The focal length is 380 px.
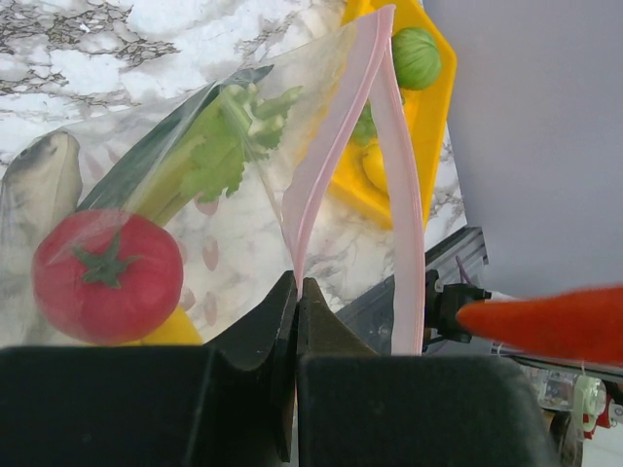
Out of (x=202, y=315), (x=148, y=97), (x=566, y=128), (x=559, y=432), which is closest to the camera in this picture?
(x=148, y=97)

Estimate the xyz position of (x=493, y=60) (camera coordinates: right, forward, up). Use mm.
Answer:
(345, 727, 342)

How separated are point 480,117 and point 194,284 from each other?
66.6cm

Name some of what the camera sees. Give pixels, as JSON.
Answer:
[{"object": "pink zipper strip", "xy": [331, 165]}, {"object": "red tomato", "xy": [108, 277]}]

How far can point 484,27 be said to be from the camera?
0.719m

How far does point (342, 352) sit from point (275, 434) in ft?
0.066

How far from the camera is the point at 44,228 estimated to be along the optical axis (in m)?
0.327

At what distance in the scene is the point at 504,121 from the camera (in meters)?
0.750

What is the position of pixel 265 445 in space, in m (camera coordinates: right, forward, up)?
(-0.009, 0.067, -0.037)

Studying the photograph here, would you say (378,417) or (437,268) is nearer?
(378,417)

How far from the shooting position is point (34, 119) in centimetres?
32.9

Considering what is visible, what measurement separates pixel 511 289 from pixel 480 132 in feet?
1.179

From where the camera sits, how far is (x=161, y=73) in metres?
0.403

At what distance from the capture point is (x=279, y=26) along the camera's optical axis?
511 millimetres

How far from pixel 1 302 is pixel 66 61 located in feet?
0.723

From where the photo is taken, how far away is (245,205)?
47.2 centimetres

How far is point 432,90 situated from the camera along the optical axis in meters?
0.703
